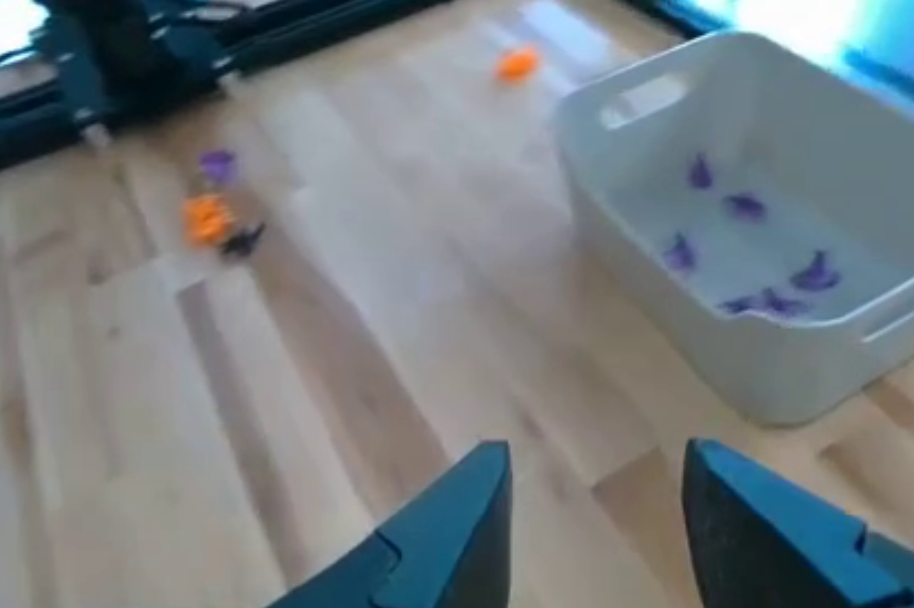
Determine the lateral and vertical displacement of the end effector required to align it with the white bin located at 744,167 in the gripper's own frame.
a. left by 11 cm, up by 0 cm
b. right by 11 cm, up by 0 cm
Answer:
b
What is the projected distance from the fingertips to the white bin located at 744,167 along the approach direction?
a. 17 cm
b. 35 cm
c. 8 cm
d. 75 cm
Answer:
b
